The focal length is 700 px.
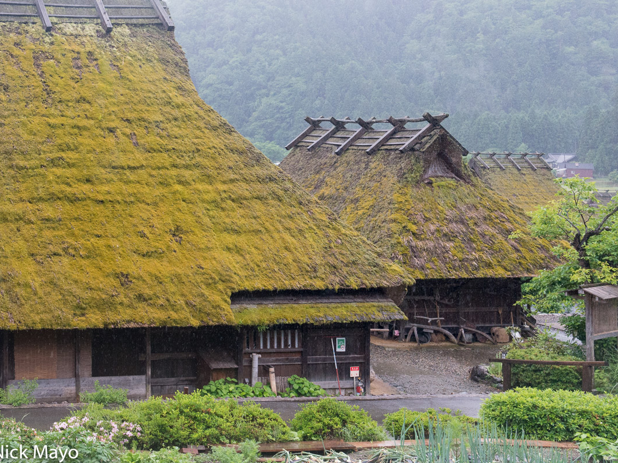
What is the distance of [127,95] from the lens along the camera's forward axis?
56.1ft

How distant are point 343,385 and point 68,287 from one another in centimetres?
625

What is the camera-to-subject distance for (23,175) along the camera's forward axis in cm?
1454

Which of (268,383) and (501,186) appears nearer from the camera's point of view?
(268,383)

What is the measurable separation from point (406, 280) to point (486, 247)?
6.96 meters

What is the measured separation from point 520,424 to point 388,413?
2.39 m

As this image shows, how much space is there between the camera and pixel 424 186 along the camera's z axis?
23482mm

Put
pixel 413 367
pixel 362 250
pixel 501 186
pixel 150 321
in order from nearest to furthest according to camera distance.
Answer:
1. pixel 150 321
2. pixel 362 250
3. pixel 413 367
4. pixel 501 186

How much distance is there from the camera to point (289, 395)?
1448 centimetres

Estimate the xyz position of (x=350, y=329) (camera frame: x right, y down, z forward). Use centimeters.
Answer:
(92, 219, 1557)

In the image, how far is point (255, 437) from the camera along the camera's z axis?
9.04 meters

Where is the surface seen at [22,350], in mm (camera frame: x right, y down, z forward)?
(-5529, 2301, 13537)

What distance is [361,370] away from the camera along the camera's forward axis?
1558cm

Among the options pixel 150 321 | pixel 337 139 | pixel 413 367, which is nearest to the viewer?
pixel 150 321

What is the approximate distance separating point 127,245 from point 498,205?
1439cm

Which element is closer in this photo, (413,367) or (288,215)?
(288,215)

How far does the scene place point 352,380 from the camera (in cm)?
1556

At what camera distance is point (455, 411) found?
483 inches

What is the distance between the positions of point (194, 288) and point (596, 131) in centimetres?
7325

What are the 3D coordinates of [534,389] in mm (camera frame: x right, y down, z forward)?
(3407, 2380, 10426)

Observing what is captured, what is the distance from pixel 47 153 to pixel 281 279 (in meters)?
5.76

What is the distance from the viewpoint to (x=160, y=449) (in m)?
8.73

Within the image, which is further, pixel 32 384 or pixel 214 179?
pixel 214 179
